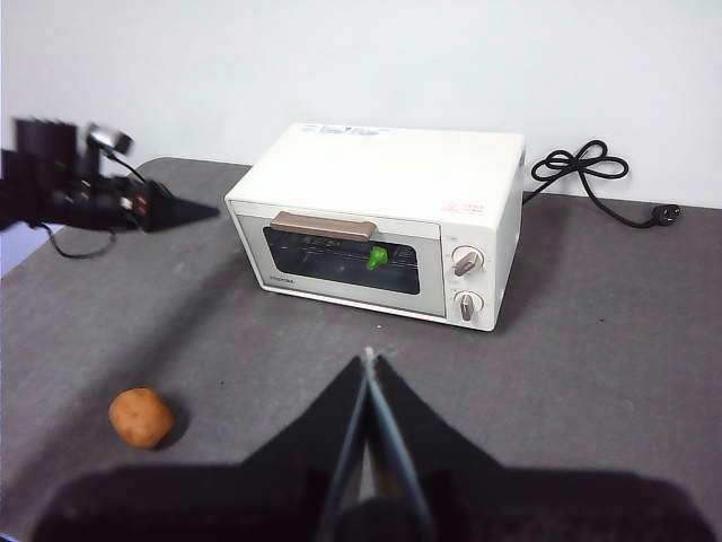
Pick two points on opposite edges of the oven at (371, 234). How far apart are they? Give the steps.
Actual size ≈ 26.5 cm
Opposite edges: (367, 308), (377, 128)
Size in the image = √((377 - 367)² + (308 - 128)²) = 180 px
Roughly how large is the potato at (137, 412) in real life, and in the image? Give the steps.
Actual size ≈ 8.0 cm
Opposite edges: (119, 394), (162, 438)
Size in the image = √((162 - 119)² + (438 - 394)²) = 62 px
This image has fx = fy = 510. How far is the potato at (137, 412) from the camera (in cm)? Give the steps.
Distance from the camera = focal length · actual size / size in the image = 510 · 8.0 / 62 = 65.8 cm
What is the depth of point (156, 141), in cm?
119.6
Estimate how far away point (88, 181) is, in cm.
56.8
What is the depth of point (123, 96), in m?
1.133
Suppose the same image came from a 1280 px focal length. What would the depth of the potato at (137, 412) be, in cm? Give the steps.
Distance from the camera = focal length · actual size / size in the image = 1280 · 8.0 / 62 = 165.2 cm
